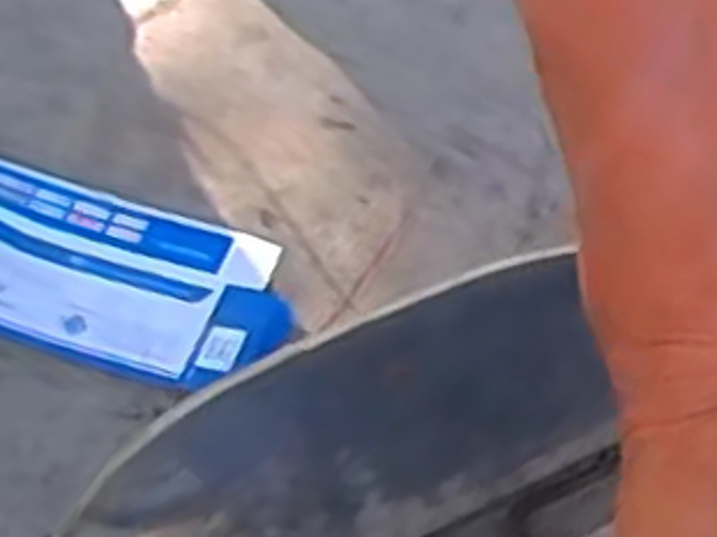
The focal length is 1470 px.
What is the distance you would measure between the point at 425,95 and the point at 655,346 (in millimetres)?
967

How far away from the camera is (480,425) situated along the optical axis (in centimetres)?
52.1

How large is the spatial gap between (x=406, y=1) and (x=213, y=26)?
0.572ft

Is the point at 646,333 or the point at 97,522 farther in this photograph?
the point at 97,522

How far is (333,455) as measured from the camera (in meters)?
0.515

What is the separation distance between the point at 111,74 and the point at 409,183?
0.903 feet

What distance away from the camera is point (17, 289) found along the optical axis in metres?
1.154

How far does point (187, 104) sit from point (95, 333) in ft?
0.775

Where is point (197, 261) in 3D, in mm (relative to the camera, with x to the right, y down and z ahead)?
(-127, -6, 1179)

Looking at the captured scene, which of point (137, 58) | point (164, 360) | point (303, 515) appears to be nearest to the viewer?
point (303, 515)

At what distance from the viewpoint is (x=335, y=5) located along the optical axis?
4.351 ft

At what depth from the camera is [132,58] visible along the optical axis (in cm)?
129.0

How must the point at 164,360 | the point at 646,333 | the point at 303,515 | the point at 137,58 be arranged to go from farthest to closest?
the point at 137,58, the point at 164,360, the point at 303,515, the point at 646,333

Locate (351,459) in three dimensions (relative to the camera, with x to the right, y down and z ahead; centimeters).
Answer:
(-0.2, 6.6, 51.5)

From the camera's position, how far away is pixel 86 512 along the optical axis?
51.0 centimetres

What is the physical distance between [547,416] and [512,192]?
28.31 inches

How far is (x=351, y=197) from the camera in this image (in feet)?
4.018

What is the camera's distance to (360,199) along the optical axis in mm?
1224

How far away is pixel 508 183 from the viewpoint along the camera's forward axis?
1227 millimetres

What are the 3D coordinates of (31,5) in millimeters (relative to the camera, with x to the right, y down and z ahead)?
(-286, -231, 1314)

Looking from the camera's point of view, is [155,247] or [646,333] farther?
[155,247]

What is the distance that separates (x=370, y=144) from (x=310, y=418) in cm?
74.5
